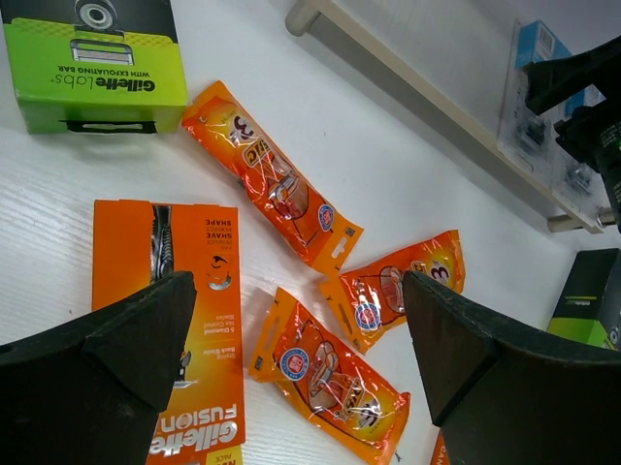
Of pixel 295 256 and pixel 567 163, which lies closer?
pixel 295 256

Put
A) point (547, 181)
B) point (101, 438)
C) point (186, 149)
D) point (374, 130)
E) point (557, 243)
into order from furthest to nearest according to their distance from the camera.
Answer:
point (557, 243) > point (547, 181) > point (374, 130) > point (186, 149) > point (101, 438)

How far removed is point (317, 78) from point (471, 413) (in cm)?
35.6

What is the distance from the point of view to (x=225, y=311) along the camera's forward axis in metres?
0.280

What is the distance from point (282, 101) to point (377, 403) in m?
0.293

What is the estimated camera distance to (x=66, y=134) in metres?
0.265

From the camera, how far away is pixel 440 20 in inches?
15.26

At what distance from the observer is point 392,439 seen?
347 millimetres

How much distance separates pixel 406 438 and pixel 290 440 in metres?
0.130

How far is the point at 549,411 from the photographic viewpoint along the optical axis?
6.0cm

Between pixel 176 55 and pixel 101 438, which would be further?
pixel 176 55

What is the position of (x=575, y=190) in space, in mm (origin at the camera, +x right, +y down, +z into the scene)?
(332, -60, 474)

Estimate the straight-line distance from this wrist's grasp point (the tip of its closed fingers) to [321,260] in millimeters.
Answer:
181

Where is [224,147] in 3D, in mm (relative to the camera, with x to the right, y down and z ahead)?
(-69, -70, 294)

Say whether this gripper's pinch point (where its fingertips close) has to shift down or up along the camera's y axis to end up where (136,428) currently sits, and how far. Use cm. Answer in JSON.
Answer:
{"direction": "down", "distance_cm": 3.5}

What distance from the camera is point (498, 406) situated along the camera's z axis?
7.6cm

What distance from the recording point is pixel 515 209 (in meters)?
0.520

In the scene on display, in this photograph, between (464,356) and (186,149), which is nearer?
(464,356)

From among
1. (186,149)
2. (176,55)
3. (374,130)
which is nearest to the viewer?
(176,55)

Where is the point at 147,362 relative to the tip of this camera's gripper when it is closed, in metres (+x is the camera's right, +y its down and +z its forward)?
(-0.042, 0.019, -0.042)

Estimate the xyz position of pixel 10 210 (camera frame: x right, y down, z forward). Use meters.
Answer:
(-0.197, -0.018, 0.244)

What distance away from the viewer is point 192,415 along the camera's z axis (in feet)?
0.847

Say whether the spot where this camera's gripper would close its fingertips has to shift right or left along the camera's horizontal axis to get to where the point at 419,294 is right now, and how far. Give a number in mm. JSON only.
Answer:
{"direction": "right", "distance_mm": 42}

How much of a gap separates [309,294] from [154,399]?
0.234 meters

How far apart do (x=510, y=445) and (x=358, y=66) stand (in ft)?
1.328

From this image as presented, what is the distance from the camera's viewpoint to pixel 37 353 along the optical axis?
0.236 ft

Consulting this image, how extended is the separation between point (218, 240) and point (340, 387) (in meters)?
0.166
